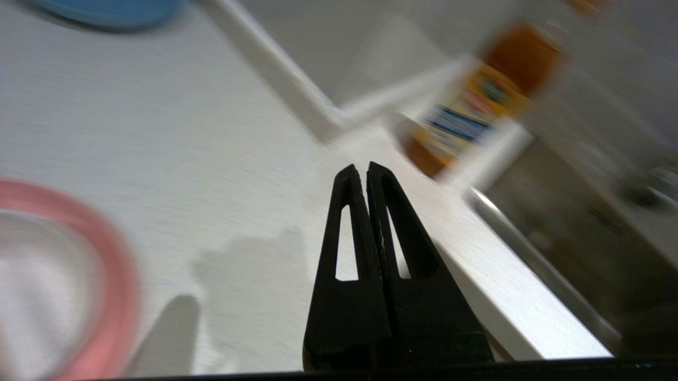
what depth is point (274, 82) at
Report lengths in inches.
Its depth is about 18.0 inches.
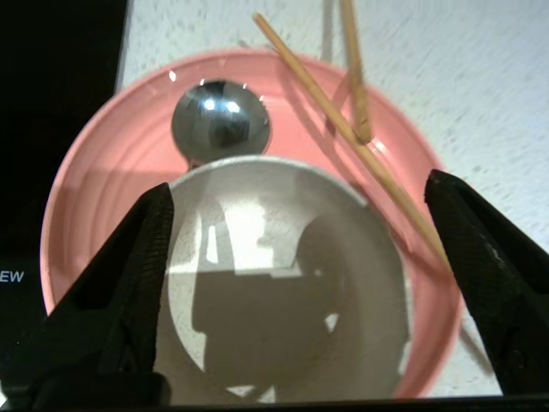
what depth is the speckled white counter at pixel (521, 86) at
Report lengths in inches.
Its depth is about 10.7 inches.
